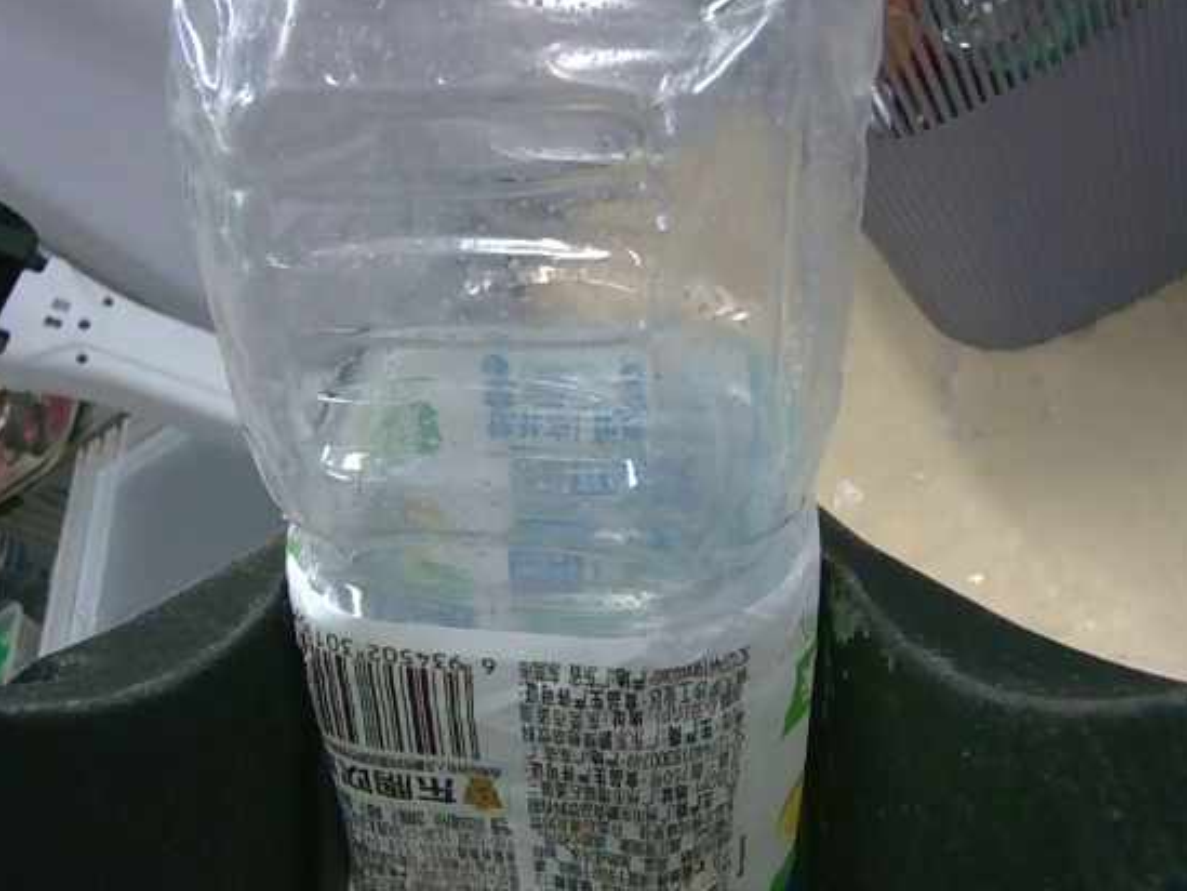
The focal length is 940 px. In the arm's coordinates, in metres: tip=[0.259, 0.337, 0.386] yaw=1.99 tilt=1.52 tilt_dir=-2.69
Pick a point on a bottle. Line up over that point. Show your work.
Bottle: pixel (530, 284)
Spot straight below the gripper: (1036, 827)
Offset right in the image ≈ 0.038 m, after correcting for the viewing angle (in raw pixels, the point is left of the landing spot)
Offset up in the image ≈ -0.021 m, after correcting for the viewing angle (in raw pixels, the point is above the landing spot)
Image right, in the arm's axes = (cos(yaw), sin(yaw)) = (cos(1.99), sin(1.99)) = (-0.407, 0.913)
Image up, in the arm's axes = (-sin(yaw), cos(yaw)) = (-0.913, -0.407)
Move = offset right * image right + offset up * image up = 0.038 * (-0.407, 0.913) + (-0.021) * (-0.913, -0.407) = (0.004, 0.043) m
New position = tip + move = (0.259, 0.337) + (0.004, 0.043) = (0.263, 0.380) m
Distance to move = sqrt(0.004^2 + 0.043^2) = 0.043 m
Lined up already (within 0.02 m)? 0.043 >= 0.02, so no
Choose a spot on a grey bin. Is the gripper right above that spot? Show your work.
Grey bin: pixel (1092, 94)
Spot straight below the gripper: (1036, 827)
Offset right in the image ≈ 0.117 m
Offset up in the image ≈ 0.223 m
Image right, in the arm's axes = (cos(yaw), sin(yaw)) = (cos(1.99), sin(1.99)) = (-0.407, 0.913)
Image up, in the arm's axes = (-sin(yaw), cos(yaw)) = (-0.913, -0.407)
Move = offset right * image right + offset up * image up = 0.117 * (-0.407, 0.913) + 0.223 * (-0.913, -0.407) = (-0.251, 0.016) m
New position = tip + move = (0.259, 0.337) + (-0.251, 0.016) = (0.008, 0.353) m
Distance to move = sqrt((-0.251)^2 + 0.016^2) = 0.252 m
Lined up (within 0.02 m)? 0.252 >= 0.02, so no
